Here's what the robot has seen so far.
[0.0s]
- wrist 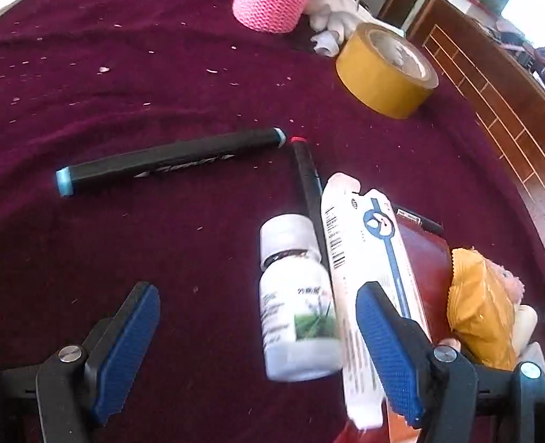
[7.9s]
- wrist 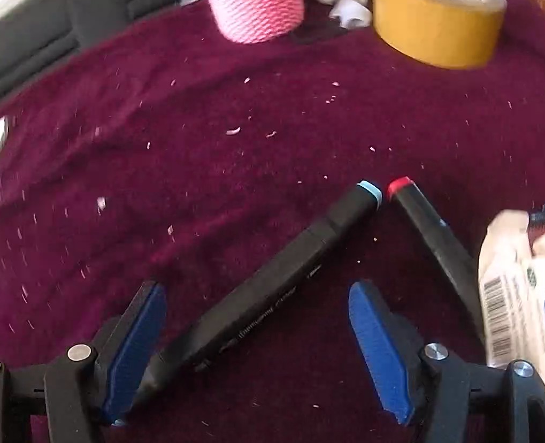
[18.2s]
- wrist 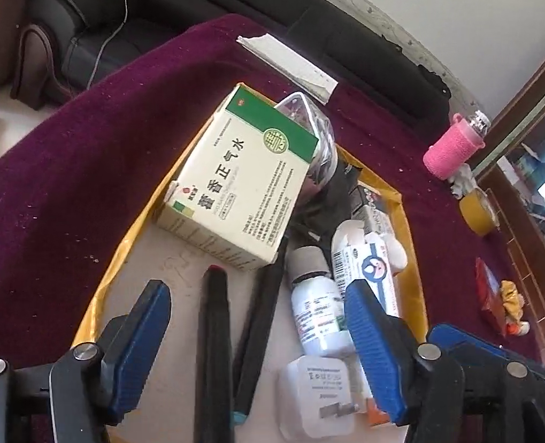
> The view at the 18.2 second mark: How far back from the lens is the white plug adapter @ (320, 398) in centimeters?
Approximately 16.0 centimeters.
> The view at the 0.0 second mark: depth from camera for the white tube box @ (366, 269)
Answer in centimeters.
It's about 15.2 centimeters away.
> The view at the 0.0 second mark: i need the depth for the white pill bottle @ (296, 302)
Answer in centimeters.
Roughly 13.6 centimeters from the viewpoint.
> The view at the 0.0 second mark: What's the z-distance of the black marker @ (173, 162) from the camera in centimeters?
I'd say 17.4 centimeters.
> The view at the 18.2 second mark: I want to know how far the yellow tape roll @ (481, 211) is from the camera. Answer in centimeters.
I'd say 61.1 centimeters.
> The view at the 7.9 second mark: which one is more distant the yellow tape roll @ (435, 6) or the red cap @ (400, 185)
The yellow tape roll, I'd say.
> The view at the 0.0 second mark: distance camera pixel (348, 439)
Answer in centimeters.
It's roughly 12.0 centimeters from the lens.
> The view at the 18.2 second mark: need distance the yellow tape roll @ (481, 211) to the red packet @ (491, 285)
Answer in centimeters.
They're about 22.5 centimeters apart.
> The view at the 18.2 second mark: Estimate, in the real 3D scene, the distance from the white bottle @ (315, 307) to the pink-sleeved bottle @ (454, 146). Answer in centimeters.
Estimated: 60.2 centimeters.
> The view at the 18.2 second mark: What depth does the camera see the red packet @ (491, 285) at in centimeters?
Maybe 44.9 centimeters.
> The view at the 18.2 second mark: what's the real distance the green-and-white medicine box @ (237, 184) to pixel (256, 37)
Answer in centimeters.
The distance is about 50.5 centimeters.
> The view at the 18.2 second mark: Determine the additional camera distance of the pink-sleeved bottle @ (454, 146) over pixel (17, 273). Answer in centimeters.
Roughly 49.9 centimeters farther from the camera.
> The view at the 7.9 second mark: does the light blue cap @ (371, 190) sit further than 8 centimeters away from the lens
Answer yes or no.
Yes.
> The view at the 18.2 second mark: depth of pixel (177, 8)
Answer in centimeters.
Estimated at 113.3 centimeters.
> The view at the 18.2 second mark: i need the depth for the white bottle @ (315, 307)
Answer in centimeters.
I'd estimate 19.7 centimeters.
